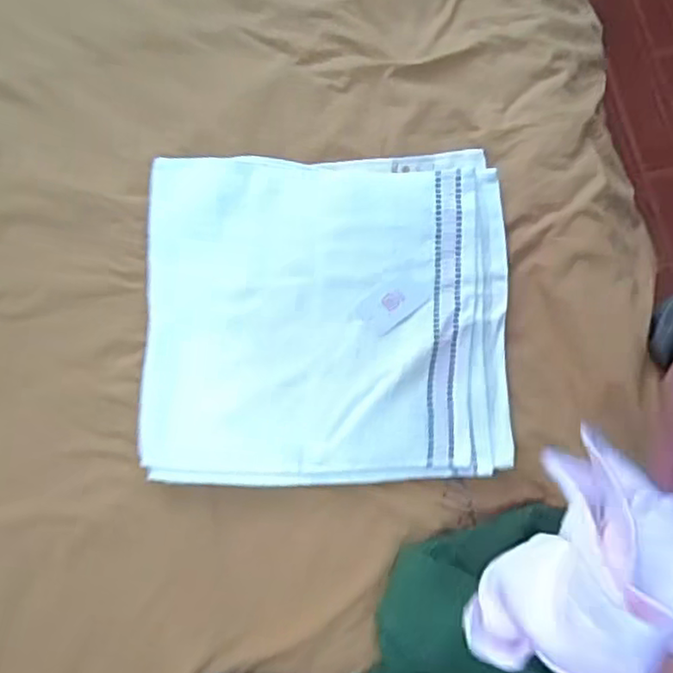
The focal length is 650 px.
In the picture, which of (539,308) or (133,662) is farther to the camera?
(539,308)

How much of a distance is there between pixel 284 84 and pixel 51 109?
0.832 ft

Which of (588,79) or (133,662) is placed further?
(588,79)

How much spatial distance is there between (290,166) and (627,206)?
36.5 cm

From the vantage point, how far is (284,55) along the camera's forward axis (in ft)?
2.386

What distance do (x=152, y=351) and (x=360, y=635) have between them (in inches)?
13.39

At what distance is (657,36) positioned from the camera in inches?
54.98

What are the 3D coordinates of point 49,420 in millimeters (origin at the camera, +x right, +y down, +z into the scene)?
(-285, 84, 618)

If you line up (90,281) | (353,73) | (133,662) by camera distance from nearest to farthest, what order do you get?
1. (133,662)
2. (90,281)
3. (353,73)

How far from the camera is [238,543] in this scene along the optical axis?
635mm

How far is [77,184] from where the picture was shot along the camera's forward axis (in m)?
0.662

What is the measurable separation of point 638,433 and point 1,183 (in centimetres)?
68.3

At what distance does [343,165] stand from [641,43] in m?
0.998

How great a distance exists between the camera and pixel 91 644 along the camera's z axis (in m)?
0.577

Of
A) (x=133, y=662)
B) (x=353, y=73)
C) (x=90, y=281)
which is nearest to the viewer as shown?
(x=133, y=662)

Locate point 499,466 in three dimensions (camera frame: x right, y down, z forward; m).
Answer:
(0.157, 0.128, 0.658)

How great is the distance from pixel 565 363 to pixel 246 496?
34.8 cm

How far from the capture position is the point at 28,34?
693 mm

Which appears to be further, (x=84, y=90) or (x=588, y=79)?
(x=588, y=79)

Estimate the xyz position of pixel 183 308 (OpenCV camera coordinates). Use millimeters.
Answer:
(-154, -28, 638)

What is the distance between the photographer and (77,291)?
64.3 centimetres

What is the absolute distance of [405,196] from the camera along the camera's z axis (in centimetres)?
69.8

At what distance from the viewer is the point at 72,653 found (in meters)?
0.572
